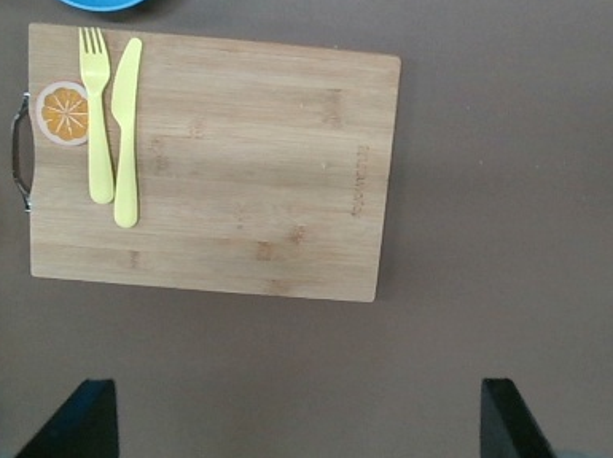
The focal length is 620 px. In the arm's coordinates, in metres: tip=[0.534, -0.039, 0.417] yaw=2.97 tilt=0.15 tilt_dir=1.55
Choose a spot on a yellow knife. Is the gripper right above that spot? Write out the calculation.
Yellow knife: at (123, 89)
Where the gripper would land: (317, 122)
Error right in the picture ≈ -0.173 m
Error up in the picture ≈ 0.035 m
Picture right, in the arm's axes = (cos(yaw), sin(yaw)) = (cos(2.97), sin(2.97)) = (-0.985, 0.171)
Picture up, in the arm's axes = (-sin(yaw), cos(yaw)) = (-0.171, -0.985)
Move = error right * picture right + error up * picture up = -0.173 * (-0.985, 0.171) + 0.035 * (-0.171, -0.985) = (0.164, -0.064) m
Target = tip + move = (0.534, -0.039) + (0.164, -0.064) = (0.698, -0.103) m
Length of the move = sqrt(0.164^2 + (-0.064)^2) = 0.176 m
Lined up (within 0.02 m)? 0.176 >= 0.02, so no
